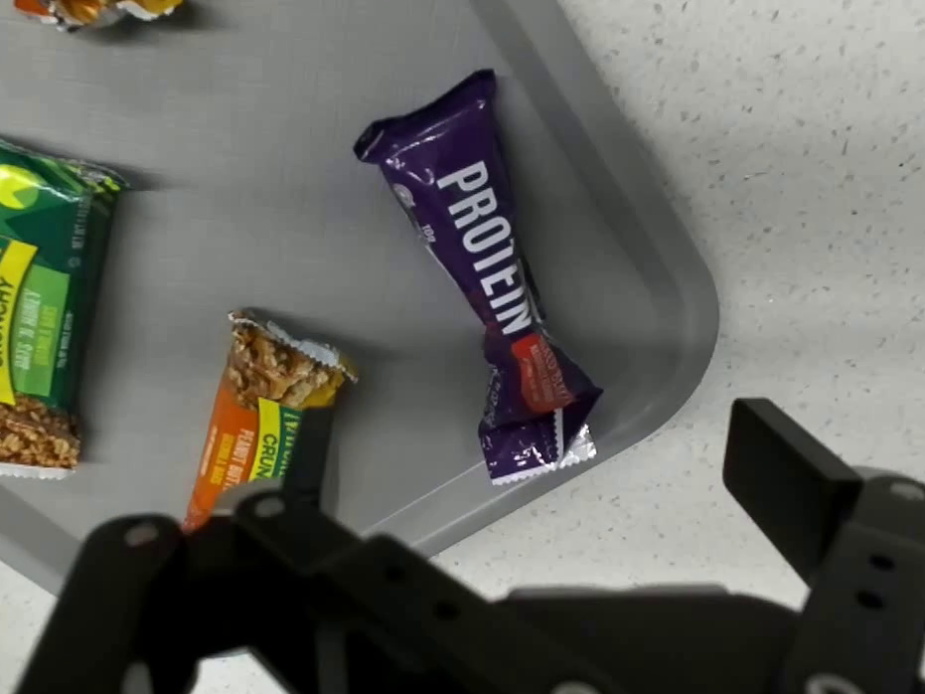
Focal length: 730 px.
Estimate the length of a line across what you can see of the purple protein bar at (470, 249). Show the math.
Actual size: about 14.0 cm
Opposite edges: (423, 109), (545, 471)
Size in pixels = sqrt((545 - 423)^2 + (471 - 109)^2) = 382 px
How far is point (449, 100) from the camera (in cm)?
22.7
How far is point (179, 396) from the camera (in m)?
0.292
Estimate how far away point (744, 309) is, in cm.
28.8
